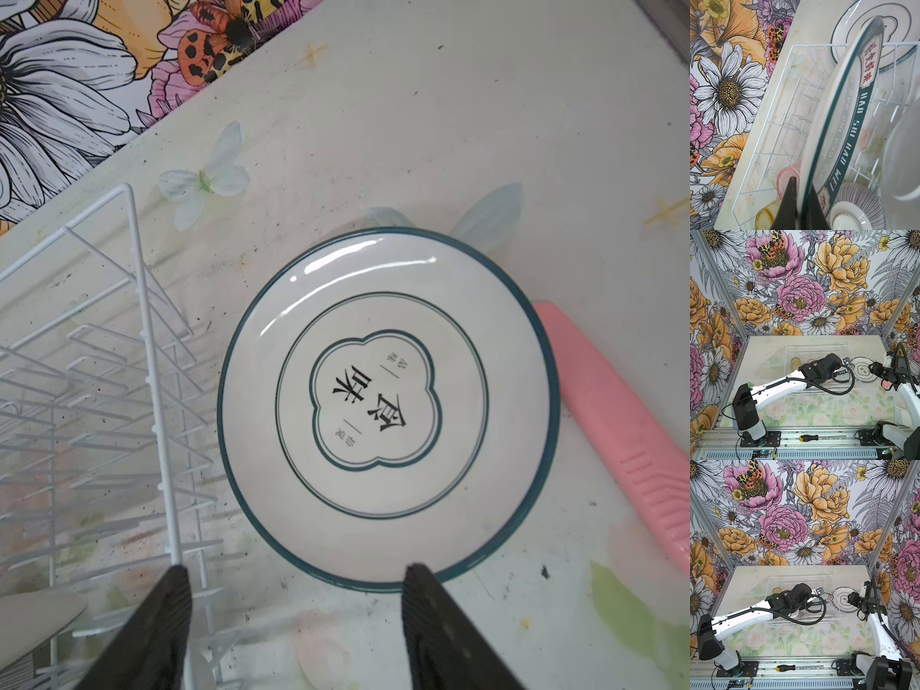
1. Tell me whether the pink ribbed plastic handle located at (650, 455) is left or right of the end effector.
My answer: right.
2. Tool tip moves 0.044 m along its heading. Still short of the pink ribbed plastic handle located at (650, 455) afterwards? Write 1 for yes and 0 for no.
1
